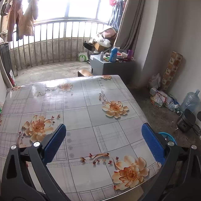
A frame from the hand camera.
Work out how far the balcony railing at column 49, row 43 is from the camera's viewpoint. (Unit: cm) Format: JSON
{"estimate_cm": 164.7}

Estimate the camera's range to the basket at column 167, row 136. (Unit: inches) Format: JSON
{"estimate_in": 23.2}

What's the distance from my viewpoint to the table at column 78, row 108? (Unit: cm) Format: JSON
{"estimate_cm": 37.4}

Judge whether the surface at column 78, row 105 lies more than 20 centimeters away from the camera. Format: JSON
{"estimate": true}

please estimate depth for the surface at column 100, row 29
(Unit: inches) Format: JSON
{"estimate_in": 73.2}

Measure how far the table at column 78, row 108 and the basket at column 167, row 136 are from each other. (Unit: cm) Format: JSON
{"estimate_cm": 71.8}

